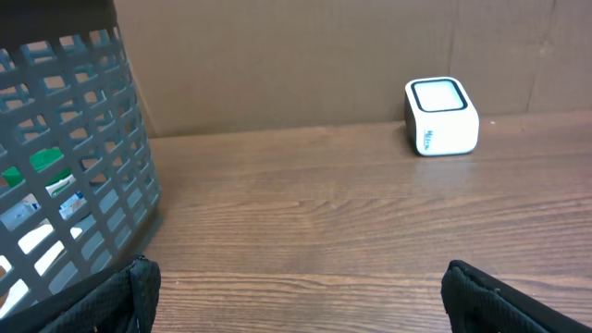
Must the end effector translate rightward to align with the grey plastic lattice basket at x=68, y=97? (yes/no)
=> no
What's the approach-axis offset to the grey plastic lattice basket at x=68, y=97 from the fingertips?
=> I'd say 17.3 centimetres.
